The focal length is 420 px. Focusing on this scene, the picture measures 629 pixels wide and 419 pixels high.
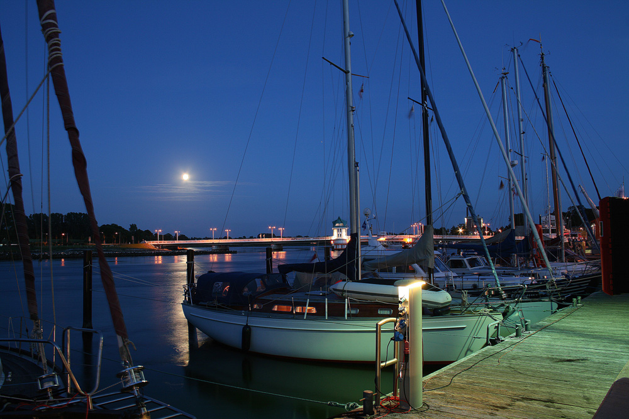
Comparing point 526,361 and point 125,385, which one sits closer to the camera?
point 125,385

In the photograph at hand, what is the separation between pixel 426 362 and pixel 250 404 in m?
4.31

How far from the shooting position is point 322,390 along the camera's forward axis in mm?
9938

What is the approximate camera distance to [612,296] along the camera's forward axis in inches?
570

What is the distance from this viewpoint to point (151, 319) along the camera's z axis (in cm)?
2173

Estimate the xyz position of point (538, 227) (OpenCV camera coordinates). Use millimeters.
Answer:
(13621, 1073, 25531)

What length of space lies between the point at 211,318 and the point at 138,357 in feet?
10.9

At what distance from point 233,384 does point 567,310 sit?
9.77 metres

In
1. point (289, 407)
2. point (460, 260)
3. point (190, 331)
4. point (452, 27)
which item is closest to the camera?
point (289, 407)

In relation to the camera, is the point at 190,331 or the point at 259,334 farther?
the point at 190,331

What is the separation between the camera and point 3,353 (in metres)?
7.28

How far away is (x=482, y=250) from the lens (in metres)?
22.8

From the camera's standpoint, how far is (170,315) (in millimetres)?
22797

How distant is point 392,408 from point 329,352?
20.3 ft

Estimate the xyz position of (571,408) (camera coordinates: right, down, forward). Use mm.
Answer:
(2941, 2282, 4797)

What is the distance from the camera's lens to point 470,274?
19.2 metres

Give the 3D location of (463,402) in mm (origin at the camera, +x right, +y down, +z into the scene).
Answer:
(1741, 2260, 4906)

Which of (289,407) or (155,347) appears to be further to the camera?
(155,347)

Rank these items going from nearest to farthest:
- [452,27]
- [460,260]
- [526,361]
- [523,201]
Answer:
[526,361] < [523,201] < [452,27] < [460,260]

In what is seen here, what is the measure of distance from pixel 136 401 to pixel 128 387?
0.16m

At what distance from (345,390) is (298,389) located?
1175mm

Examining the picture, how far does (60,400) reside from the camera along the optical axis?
4598mm

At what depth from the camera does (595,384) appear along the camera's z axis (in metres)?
5.60
